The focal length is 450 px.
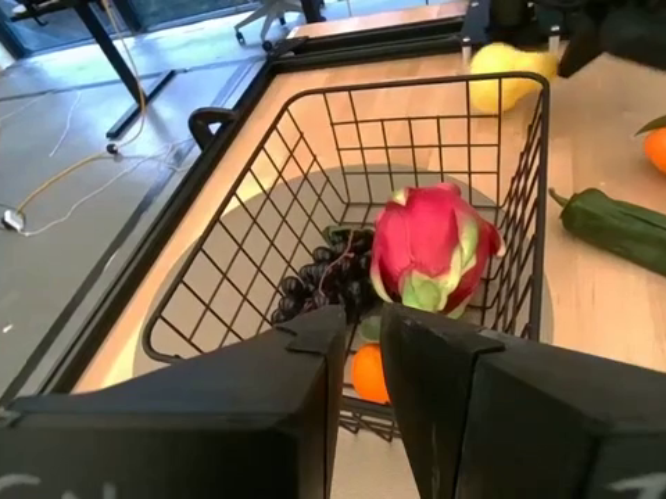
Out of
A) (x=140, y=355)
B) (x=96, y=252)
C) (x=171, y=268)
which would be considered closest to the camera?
(x=140, y=355)

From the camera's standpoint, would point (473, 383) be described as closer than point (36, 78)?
Yes

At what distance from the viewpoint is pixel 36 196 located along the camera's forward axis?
94.10 inches

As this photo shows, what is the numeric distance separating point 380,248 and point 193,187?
1.259ft

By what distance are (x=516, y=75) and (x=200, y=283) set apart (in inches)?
14.57

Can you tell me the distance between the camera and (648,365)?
1.040 feet

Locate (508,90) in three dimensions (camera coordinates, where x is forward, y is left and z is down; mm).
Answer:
(524, -202, -183)

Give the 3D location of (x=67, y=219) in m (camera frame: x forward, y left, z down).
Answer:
(2.138, 1.296, -0.146)

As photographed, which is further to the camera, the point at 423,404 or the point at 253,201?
the point at 253,201

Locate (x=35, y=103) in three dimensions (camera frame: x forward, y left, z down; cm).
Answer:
(337.6, 230.1, -113.2)

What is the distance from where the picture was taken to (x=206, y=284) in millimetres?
493

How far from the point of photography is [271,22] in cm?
314.0

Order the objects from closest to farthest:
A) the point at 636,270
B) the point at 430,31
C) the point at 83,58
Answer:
the point at 636,270 < the point at 430,31 < the point at 83,58

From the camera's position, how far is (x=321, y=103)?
0.722 metres

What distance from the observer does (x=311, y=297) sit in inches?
14.23

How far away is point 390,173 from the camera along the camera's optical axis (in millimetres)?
510

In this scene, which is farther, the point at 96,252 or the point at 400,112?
the point at 96,252

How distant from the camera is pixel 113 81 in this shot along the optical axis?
3.227 metres

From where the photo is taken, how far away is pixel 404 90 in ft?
2.223

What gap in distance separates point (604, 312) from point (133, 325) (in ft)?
1.474

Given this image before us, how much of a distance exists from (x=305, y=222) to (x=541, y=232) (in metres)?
0.306

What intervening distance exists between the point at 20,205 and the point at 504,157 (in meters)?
2.637

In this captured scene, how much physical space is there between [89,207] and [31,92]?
2.174 m
